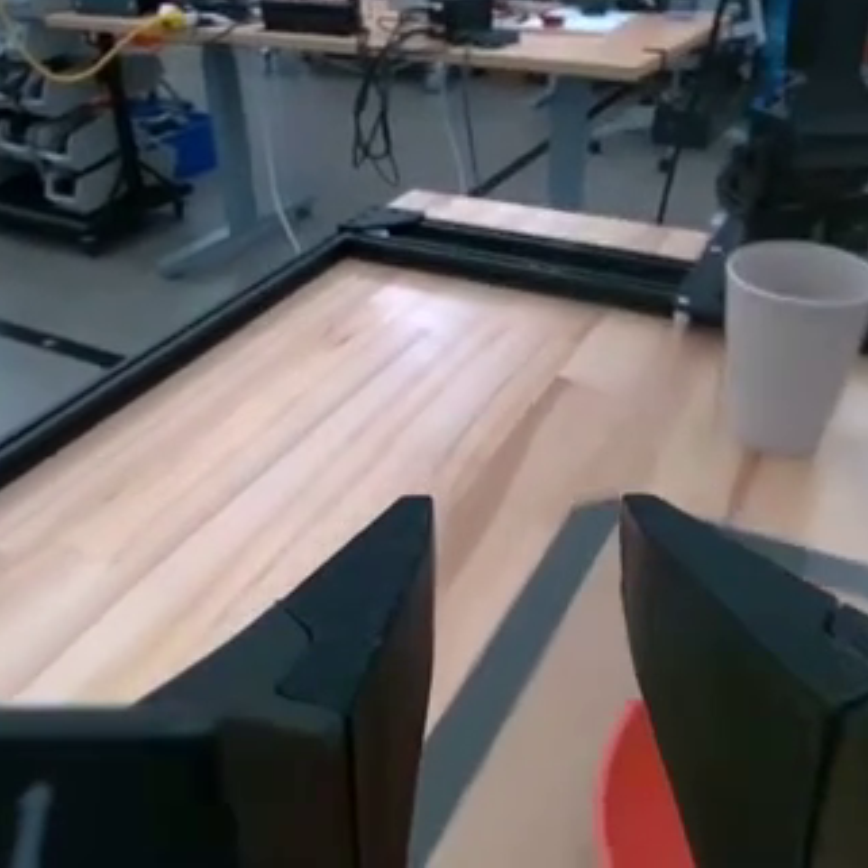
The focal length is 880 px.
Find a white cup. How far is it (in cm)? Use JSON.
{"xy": [774, 382], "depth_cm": 49.8}
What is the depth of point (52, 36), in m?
2.587
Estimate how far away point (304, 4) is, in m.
2.198
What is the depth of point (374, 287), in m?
0.747
